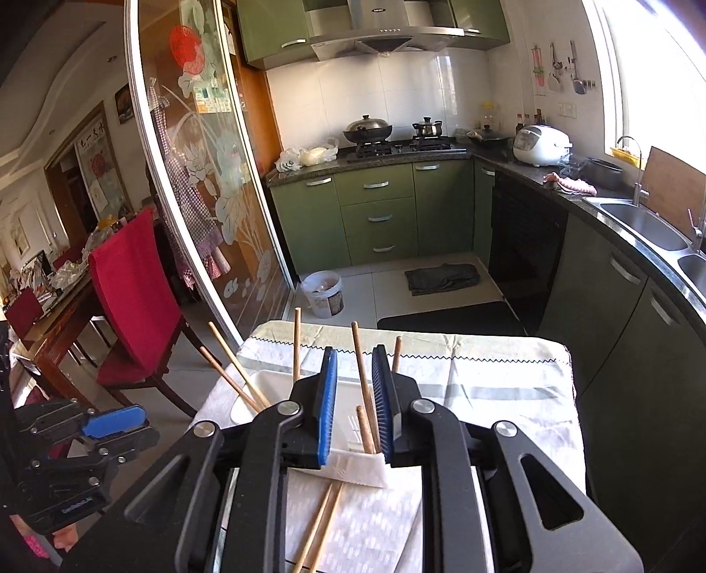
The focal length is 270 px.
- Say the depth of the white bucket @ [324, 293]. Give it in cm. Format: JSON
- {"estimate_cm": 152.3}
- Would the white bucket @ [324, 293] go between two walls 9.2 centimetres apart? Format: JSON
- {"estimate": false}
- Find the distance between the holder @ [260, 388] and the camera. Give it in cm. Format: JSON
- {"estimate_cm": 24.8}
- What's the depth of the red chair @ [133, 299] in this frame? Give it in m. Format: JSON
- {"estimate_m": 0.797}
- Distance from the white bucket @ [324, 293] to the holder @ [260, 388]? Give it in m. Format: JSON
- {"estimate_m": 1.279}
